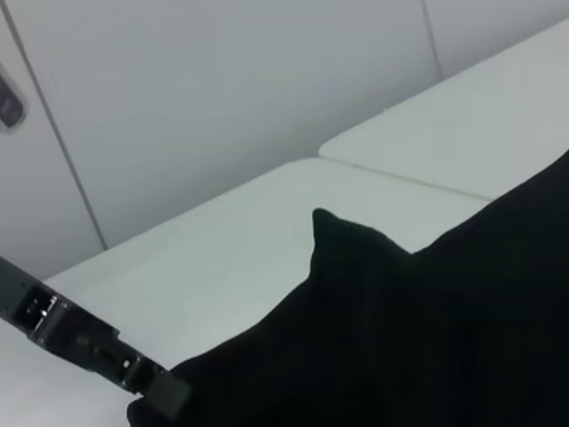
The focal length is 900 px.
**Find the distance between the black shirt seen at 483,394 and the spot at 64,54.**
50.4 cm

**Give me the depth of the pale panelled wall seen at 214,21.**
83.3 cm

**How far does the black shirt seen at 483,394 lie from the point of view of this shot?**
43.5 cm

